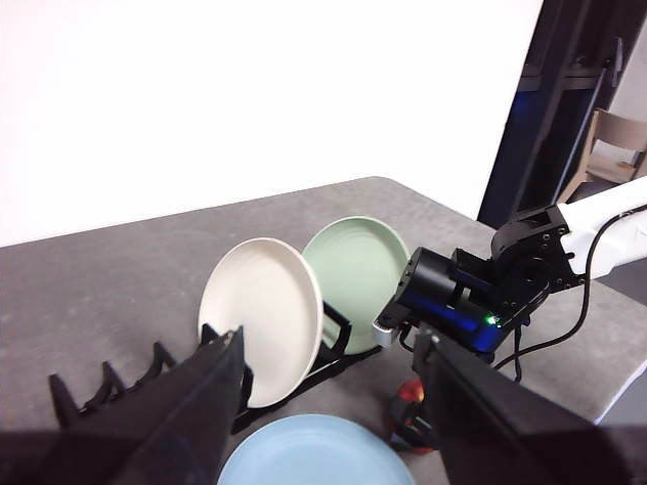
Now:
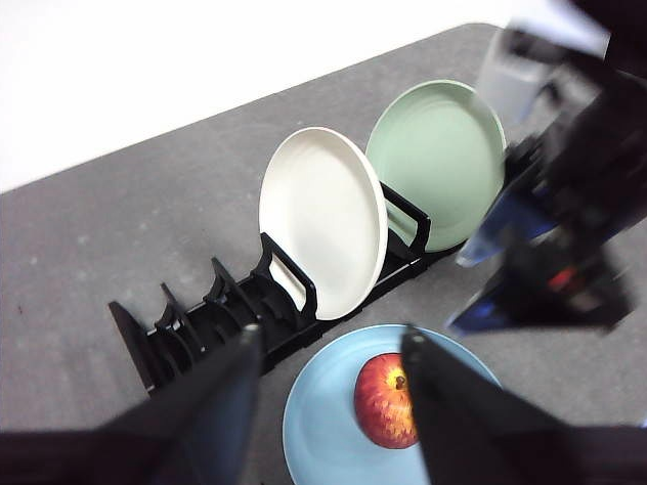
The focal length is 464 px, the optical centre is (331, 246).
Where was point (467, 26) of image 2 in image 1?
[373, 178]
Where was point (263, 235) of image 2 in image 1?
[205, 326]
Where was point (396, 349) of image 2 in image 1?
[318, 437]
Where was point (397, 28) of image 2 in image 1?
[320, 171]
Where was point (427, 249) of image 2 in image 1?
[346, 351]
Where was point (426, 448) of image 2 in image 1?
on the gripper
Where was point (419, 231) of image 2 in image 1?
[341, 335]
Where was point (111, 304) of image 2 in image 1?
[50, 376]
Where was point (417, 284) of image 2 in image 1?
[335, 383]
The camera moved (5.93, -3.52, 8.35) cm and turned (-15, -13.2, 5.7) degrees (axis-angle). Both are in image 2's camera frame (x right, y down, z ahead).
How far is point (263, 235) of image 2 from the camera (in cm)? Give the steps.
In image 1: (205, 326)
Lens distortion: small
Corrected for the turn = (205, 326) rotated by (15, 13.2, -5.7) degrees = (318, 209)
Parallax in x = 318 − 263 = 55 px
Pixels from centre = 318 − 331 = -13 px
Depth = (focal length × move right − pixels from centre × move ahead) ÷ parallax = (464 × 5.93 − (-13) × 8.35) ÷ 55 = (2751.52 − (-108.55)) ÷ 55 = 2860.07 ÷ 55 = 52.0 cm
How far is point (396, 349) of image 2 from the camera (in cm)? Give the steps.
In image 1: (318, 437)
Lens distortion: small
Corrected for the turn = (318, 437) rotated by (15, 13.2, -5.7) degrees = (436, 304)
Parallax in y = 304 − 349 = -45 px
Pixels from centre = 304 − 246 = 58 px
Depth = (focal length × move down − pixels from centre × move ahead) ÷ parallax = (464 × (-3.52) − 58 × 8.35) ÷ (-45) = (-1633.28 − 484.3) ÷ (-45) = -2117.58 ÷ (-45) = 47.1 cm
